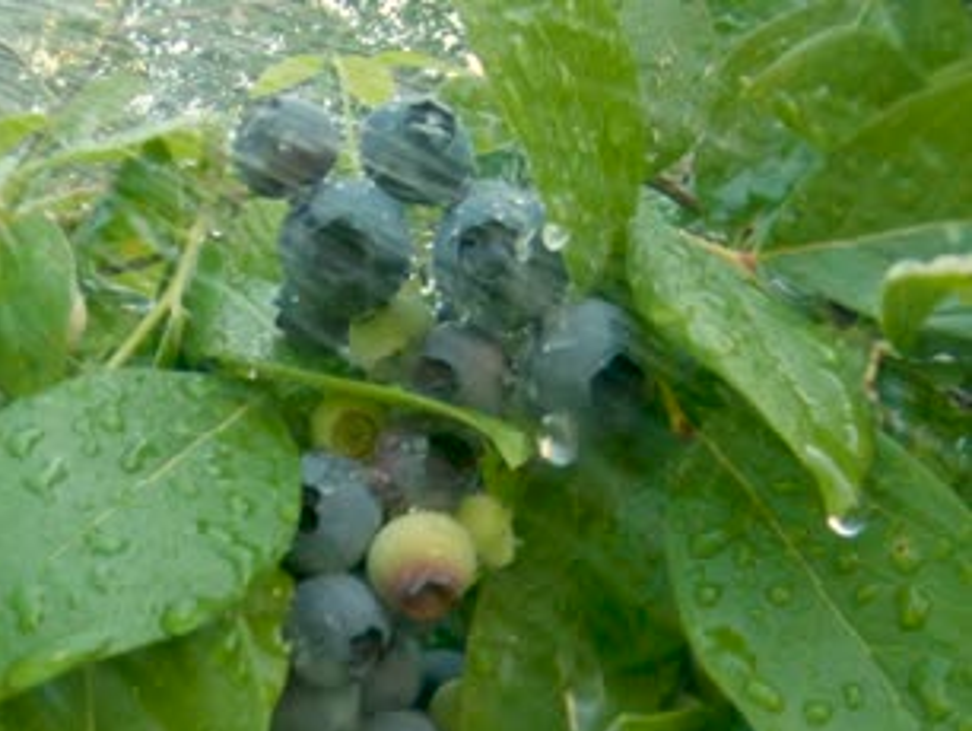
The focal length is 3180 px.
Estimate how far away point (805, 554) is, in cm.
35.9
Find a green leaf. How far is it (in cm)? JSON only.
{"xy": [96, 532], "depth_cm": 34.0}
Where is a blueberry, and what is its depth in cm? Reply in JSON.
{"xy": [497, 259], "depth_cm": 35.6}
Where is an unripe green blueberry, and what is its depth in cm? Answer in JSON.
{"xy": [420, 564], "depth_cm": 35.6}
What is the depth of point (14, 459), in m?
0.342
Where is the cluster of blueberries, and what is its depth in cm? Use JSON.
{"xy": [465, 284], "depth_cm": 36.0}
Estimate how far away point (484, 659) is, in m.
0.370
